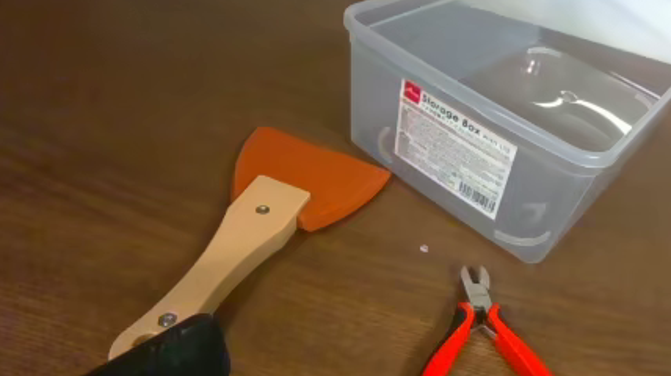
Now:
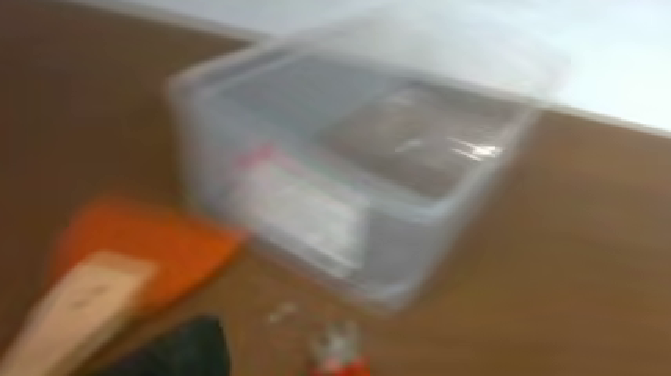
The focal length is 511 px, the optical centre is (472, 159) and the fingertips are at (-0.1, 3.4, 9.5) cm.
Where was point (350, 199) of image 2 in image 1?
[497, 145]
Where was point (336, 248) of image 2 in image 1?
[475, 194]
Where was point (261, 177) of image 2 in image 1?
[413, 116]
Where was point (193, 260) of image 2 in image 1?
[350, 188]
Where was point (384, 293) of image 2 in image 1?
[520, 243]
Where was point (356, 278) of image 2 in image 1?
[494, 225]
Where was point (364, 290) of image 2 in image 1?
[500, 238]
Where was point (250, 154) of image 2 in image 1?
[406, 91]
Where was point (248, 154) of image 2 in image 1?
[404, 91]
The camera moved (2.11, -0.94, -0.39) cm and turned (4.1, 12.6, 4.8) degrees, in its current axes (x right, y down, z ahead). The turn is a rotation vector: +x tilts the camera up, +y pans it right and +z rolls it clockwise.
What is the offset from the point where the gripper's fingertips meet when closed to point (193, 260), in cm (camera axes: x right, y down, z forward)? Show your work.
Same point in image 1: (350, 188)
Lens distortion: small, but the parallax is too slight for a reliable depth
Estimated depth ≈ 30.3 cm
Right of the camera ≈ -16.7 cm
Down from the camera ≈ 6.1 cm
Offset = (right, down, depth) - fingertips = (-16.7, 6.1, 30.3) - (-0.1, 3.4, 9.5) = (-16.6, 2.7, 20.8) cm
If I closed now, would that point be between the fingertips? no
